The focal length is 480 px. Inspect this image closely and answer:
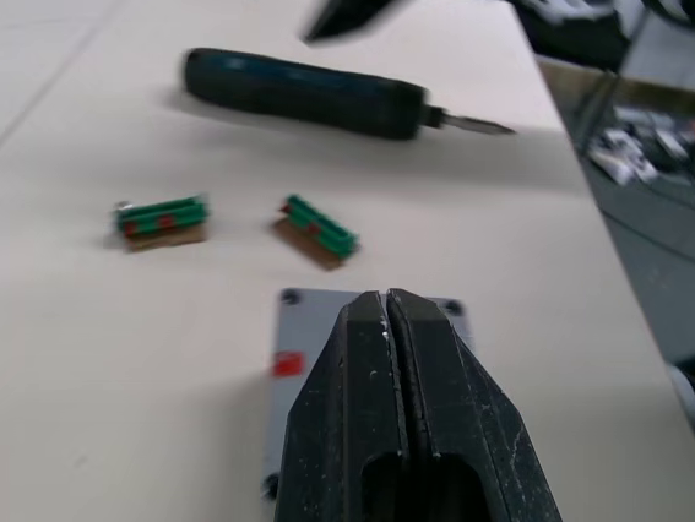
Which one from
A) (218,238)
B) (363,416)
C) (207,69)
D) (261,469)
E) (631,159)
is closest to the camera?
(363,416)

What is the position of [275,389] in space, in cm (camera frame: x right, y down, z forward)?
(-2.2, 3.9, 14.4)

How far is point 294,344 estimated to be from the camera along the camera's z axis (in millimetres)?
157

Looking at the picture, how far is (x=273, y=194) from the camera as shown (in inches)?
10.84

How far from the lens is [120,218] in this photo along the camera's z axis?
0.748 ft

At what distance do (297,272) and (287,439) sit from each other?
0.592 feet

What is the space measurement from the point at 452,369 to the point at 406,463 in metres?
0.01

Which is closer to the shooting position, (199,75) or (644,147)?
(199,75)

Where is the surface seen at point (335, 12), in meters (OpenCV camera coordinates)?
(-0.006, -0.124, 0.240)

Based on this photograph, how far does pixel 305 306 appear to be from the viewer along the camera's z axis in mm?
167

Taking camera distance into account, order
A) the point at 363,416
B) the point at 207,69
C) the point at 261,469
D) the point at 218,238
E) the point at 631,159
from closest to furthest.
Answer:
the point at 363,416 → the point at 261,469 → the point at 218,238 → the point at 207,69 → the point at 631,159

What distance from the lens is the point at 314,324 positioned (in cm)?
16.3

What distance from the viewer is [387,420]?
61mm

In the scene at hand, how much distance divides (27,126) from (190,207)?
0.447ft

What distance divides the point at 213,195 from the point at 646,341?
237 mm

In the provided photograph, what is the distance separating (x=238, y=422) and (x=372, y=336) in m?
0.12

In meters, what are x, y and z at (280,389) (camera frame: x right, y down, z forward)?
(-0.020, 0.039, 0.145)

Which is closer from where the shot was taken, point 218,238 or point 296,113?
point 218,238

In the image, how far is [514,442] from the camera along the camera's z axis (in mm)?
60

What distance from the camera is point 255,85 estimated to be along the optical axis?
0.31 metres

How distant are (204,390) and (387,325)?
133 millimetres

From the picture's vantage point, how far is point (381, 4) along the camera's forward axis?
239mm

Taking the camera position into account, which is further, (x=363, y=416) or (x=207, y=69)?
(x=207, y=69)
